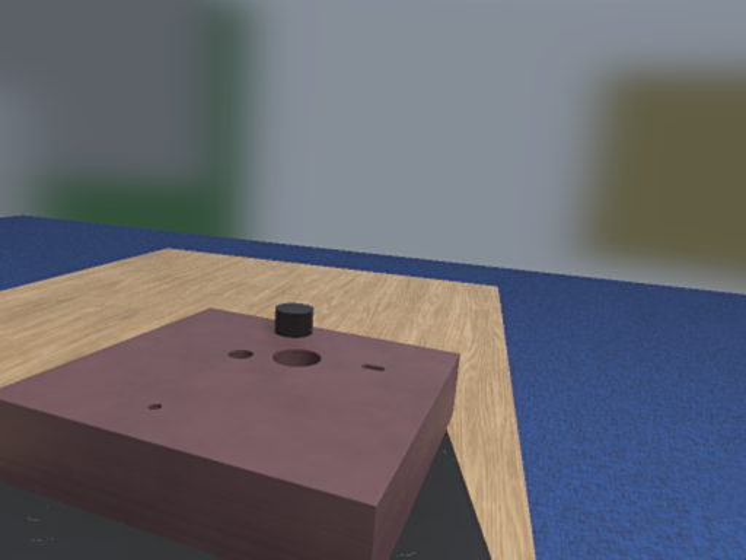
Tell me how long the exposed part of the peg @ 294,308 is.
0.7 inches
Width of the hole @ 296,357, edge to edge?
1.3 inches
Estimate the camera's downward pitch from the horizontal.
13°
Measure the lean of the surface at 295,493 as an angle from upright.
0°
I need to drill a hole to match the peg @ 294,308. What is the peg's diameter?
1.1 inches
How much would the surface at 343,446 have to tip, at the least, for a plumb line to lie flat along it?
90°
